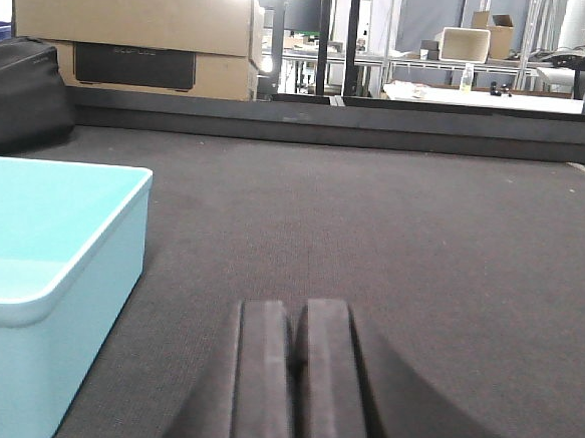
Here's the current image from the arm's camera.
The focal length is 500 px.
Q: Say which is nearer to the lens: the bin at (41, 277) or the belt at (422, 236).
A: The bin, by the look of it.
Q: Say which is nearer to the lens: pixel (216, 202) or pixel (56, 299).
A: Pixel (56, 299), by the look of it.
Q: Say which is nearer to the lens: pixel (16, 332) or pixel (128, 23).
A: Pixel (16, 332), by the look of it.
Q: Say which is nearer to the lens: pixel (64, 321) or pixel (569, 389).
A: Pixel (64, 321), by the look of it.
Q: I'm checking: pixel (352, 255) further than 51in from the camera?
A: Nope
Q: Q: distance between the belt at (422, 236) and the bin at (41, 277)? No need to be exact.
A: That's roughly 16in.
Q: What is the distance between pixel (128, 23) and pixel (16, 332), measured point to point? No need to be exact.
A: It comes to 34in.
